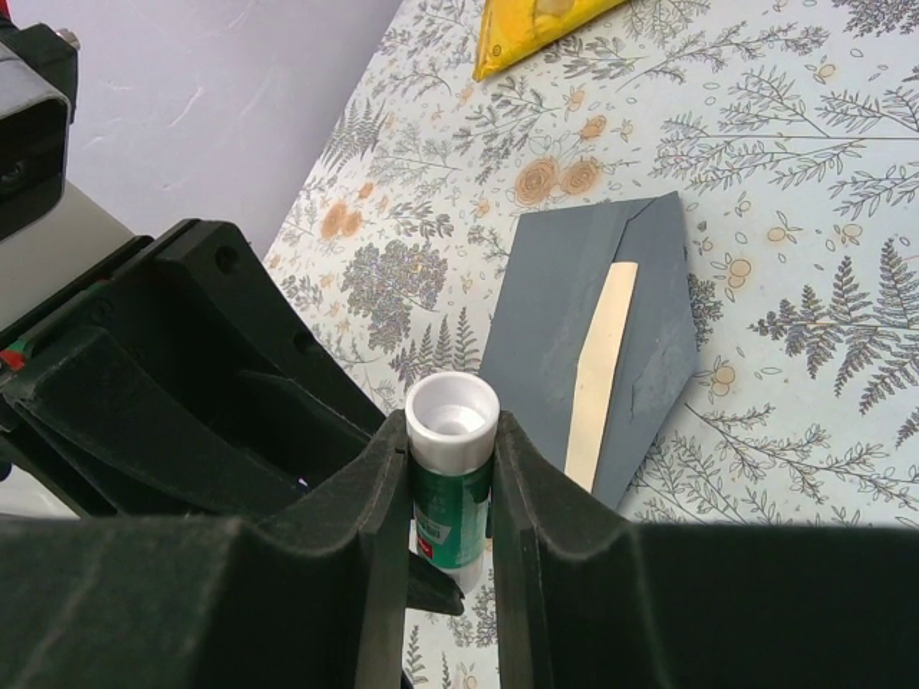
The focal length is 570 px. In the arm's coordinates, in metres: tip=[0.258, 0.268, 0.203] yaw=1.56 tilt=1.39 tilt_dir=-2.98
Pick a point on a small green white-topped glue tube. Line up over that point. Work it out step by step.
Small green white-topped glue tube: at (451, 408)
Going straight down, the gripper lands at: (712, 514)
Gap right in the image ≈ 0.012 m (as if seen from straight overhead; perspective puts the point's pixel left of the landing spot)
Gap up in the image ≈ -0.003 m
Image right, in the arm's axes = (cos(yaw), sin(yaw)) = (cos(1.56), sin(1.56)) = (0.011, 1.000)
Image up, in the arm's axes = (-sin(yaw), cos(yaw)) = (-1.000, 0.011)
Move = gap right × image right + gap up × image up = 0.012 × (0.011, 1.000) + (-0.003) × (-1.000, 0.011) = (0.003, 0.012) m
New position = tip + move = (0.258, 0.268) + (0.003, 0.012) = (0.261, 0.280) m
Distance to move = √(0.003² + 0.012²) = 0.012 m
Lined up already (within 0.02 m)? 0.012 < 0.02, so yes
